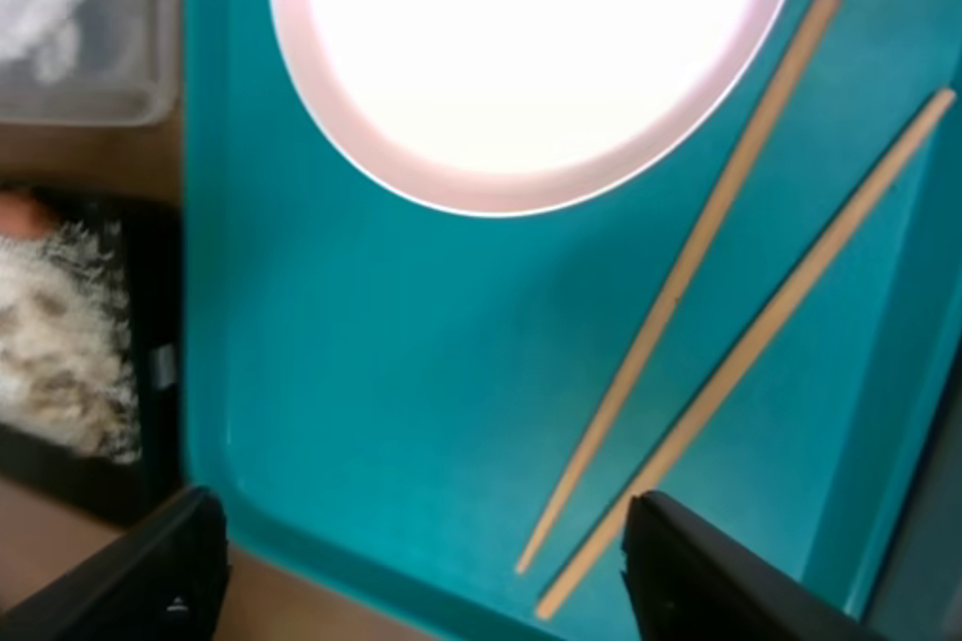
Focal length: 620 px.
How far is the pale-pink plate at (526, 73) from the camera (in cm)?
22.8
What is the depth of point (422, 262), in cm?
26.5
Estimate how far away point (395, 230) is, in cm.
26.7
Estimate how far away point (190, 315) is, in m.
0.315
